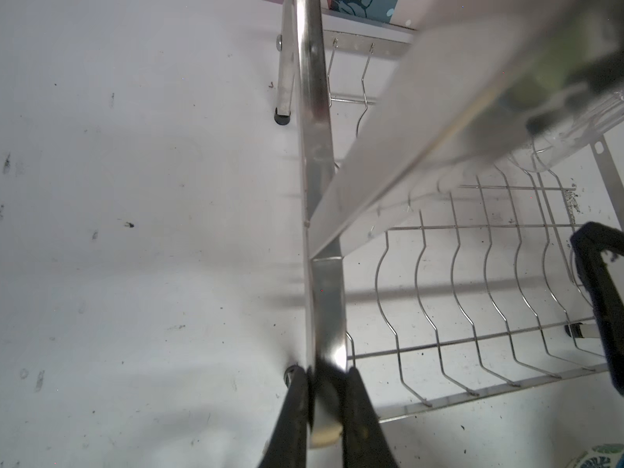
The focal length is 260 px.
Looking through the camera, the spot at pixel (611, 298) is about 0.131 m away.
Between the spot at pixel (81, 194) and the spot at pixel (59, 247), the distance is 0.041 m.
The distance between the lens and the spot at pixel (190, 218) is 0.230 m.
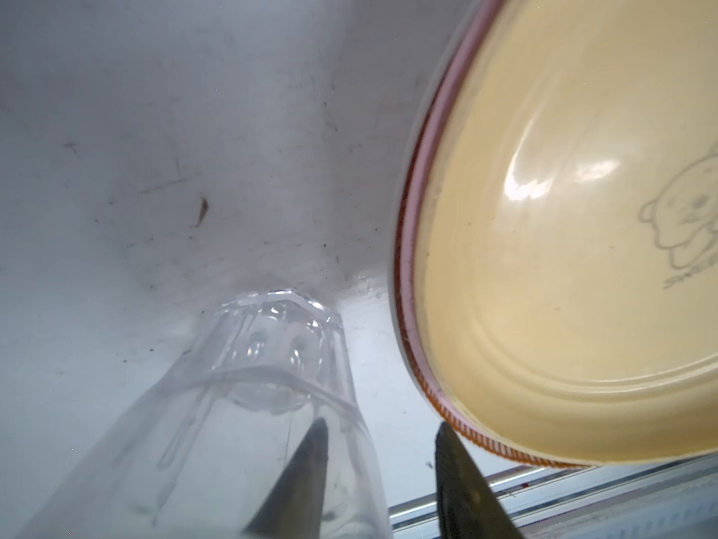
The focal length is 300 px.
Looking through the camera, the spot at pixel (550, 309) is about 0.112 m away.
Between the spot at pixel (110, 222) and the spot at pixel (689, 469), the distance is 0.380 m.
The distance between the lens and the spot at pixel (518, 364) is 0.123 m.
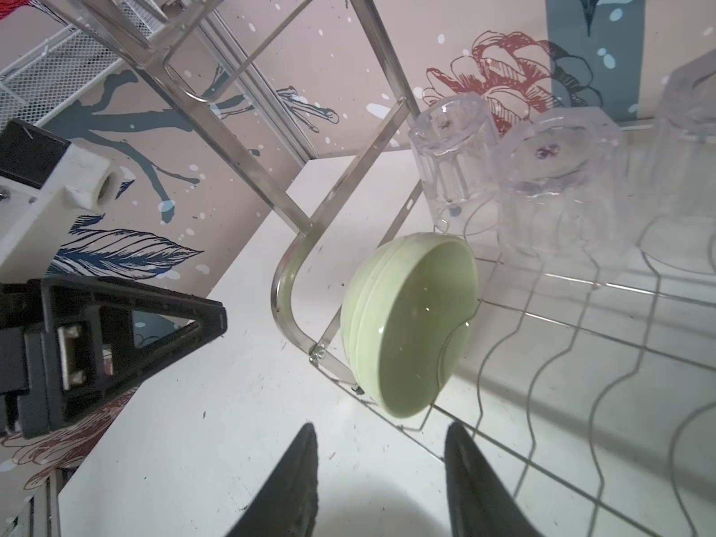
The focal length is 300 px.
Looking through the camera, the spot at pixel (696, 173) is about 0.135 m away.
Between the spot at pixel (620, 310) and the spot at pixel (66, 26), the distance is 0.720 m.
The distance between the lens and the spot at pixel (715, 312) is 0.188 m.
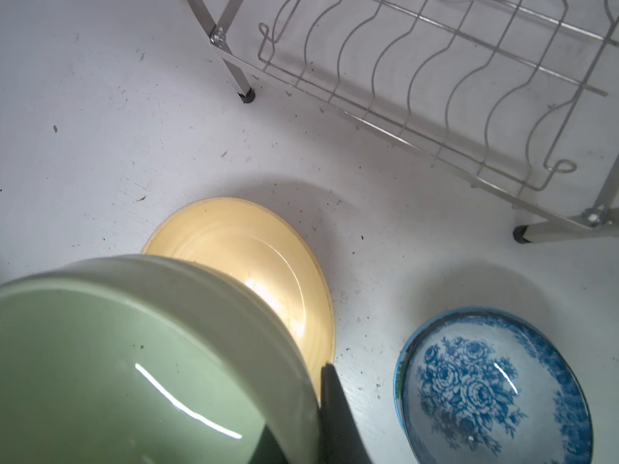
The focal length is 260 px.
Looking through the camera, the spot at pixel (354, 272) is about 0.263 m away.
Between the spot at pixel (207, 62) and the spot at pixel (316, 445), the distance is 0.350 m.
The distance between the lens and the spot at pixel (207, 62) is 0.299 m.
